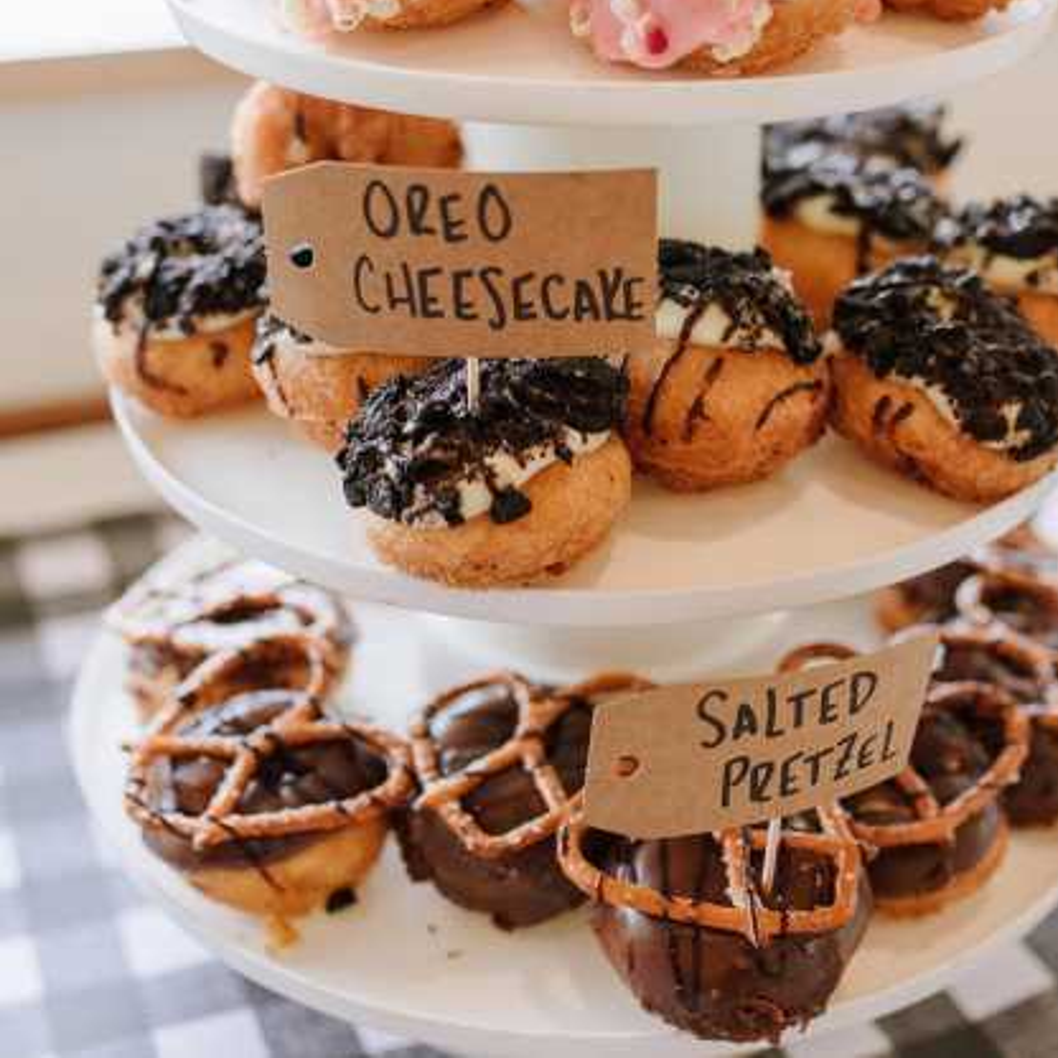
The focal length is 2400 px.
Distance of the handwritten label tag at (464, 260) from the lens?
Approximately 48.1 centimetres

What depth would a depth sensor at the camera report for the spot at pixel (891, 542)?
Approximately 54.1 centimetres

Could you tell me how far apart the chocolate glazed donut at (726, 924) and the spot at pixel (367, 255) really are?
Approximately 16.9 centimetres

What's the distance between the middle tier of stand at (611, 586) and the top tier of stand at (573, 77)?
Approximately 11.0 centimetres

